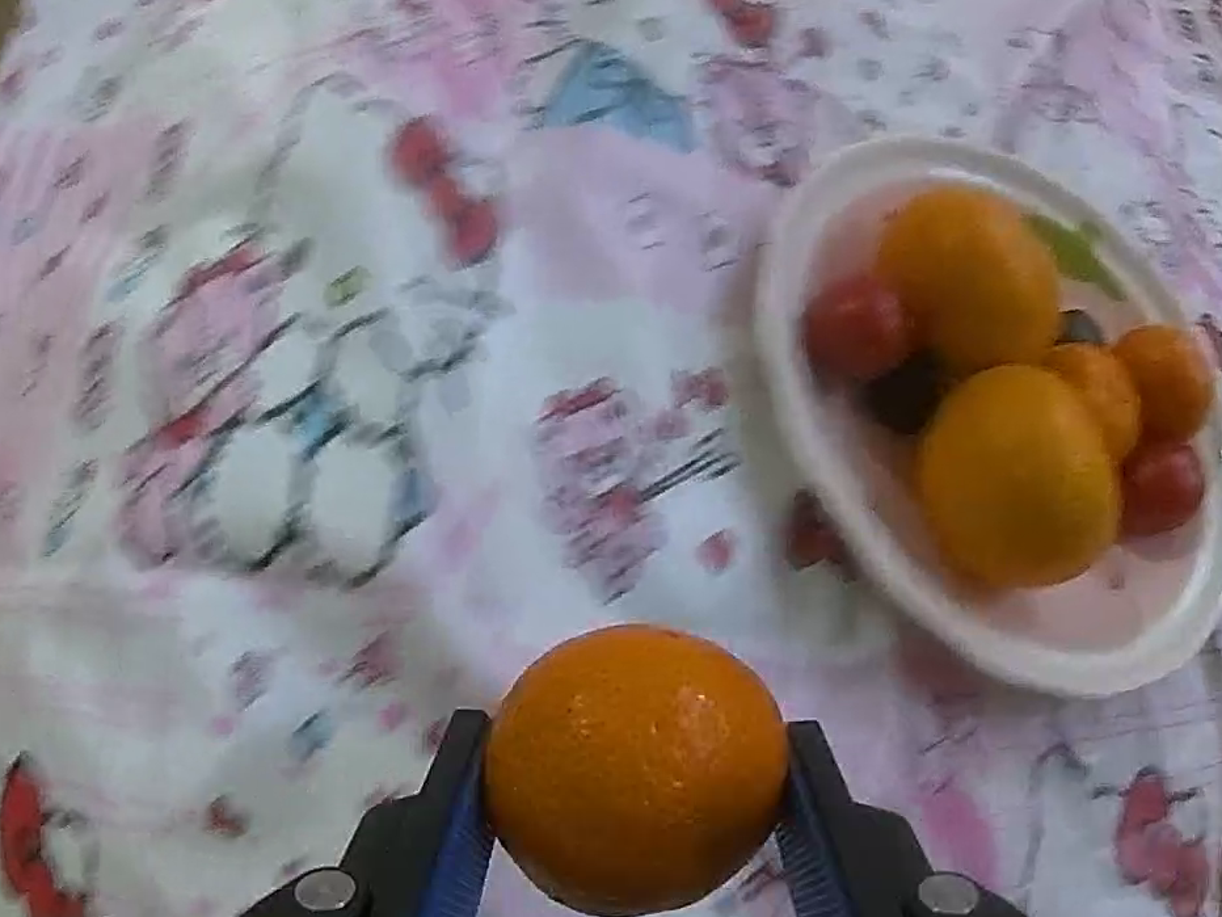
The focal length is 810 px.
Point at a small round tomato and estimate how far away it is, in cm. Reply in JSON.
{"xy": [858, 329], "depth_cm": 20.9}
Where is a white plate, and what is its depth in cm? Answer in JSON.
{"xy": [1134, 619], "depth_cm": 22.3}
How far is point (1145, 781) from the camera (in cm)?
21.7
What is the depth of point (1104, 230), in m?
0.26
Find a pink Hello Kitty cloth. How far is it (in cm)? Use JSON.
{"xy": [428, 57], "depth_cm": 20.8}
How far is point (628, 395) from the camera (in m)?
0.20
